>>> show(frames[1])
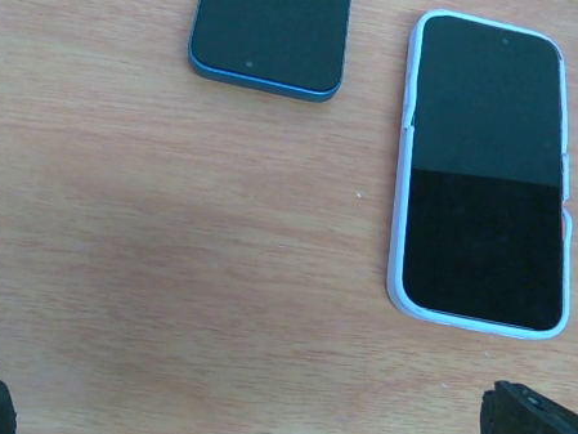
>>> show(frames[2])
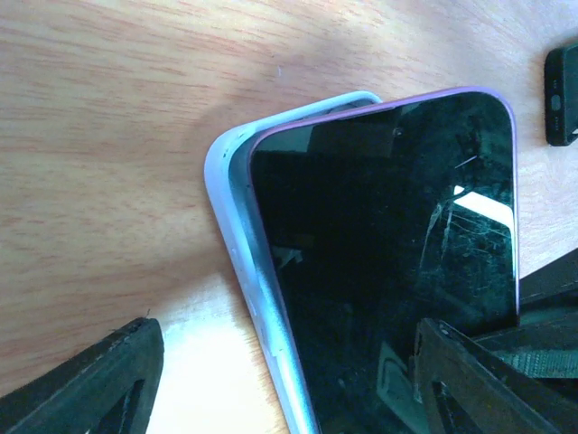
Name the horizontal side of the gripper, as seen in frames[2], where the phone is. right
